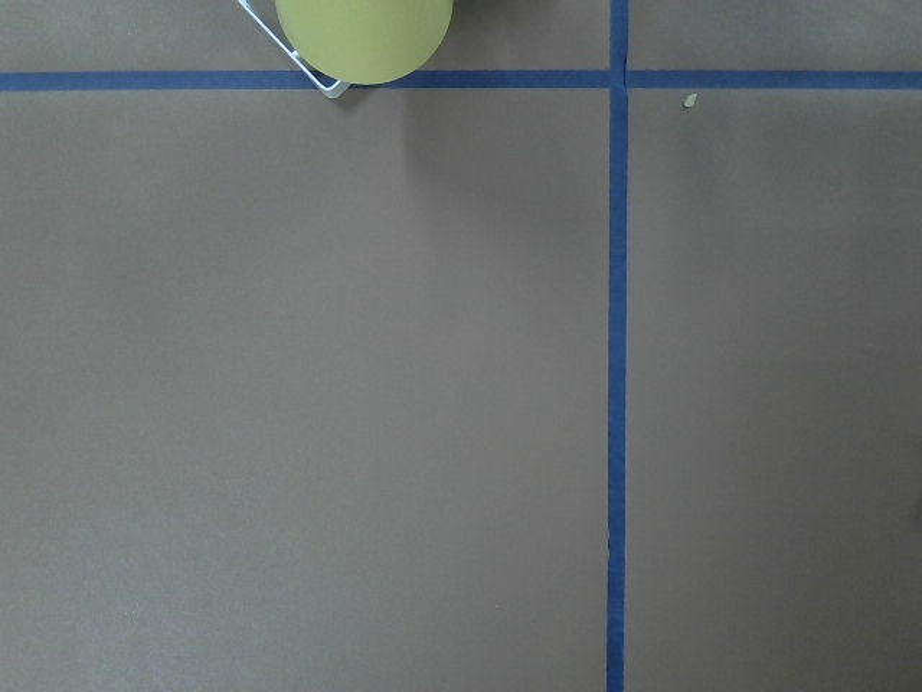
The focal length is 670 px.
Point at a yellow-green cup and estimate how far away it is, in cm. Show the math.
Pixel: (360, 42)
Edge pixels: (291, 41), (441, 41)
Size in pixels = 441 − 291 = 150 px
True size ≈ 6.2 cm
Distance = focal length × true size / size in pixels = 670 × 6.2 / 150 = 27.7 cm
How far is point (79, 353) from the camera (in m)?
0.373
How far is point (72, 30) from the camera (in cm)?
36.3
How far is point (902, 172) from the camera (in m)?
0.373
